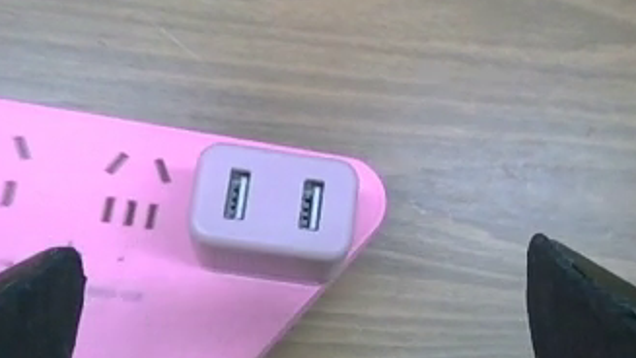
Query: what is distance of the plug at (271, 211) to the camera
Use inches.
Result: 7.4 in
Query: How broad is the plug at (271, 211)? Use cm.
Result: 4.0 cm
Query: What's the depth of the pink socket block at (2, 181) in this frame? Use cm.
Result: 21.8 cm
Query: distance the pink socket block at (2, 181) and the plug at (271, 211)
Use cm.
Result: 8.4 cm
